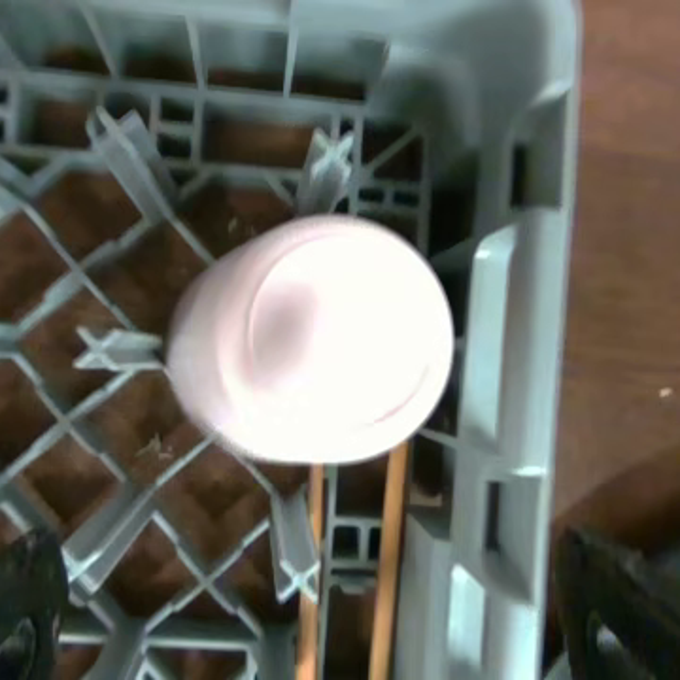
### A list sorted from nearest to farthest from the camera puts the chopsticks near (x=388, y=571) before the pink cup near (x=314, y=340). Is that order correct or wrong?
wrong

### Sweeping upward from the bottom border of the picture, would the pink cup near (x=314, y=340) be reached before the chopsticks near (x=388, y=571)?
no

### If the image is revealed gradually from the bottom up, which of the pink cup near (x=314, y=340) or the chopsticks near (x=388, y=571) appears first?
the chopsticks

